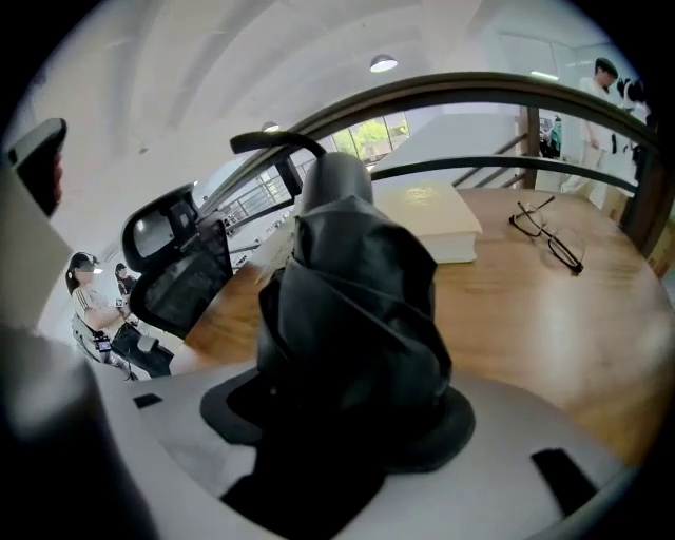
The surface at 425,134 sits 1.116 metres from the camera.
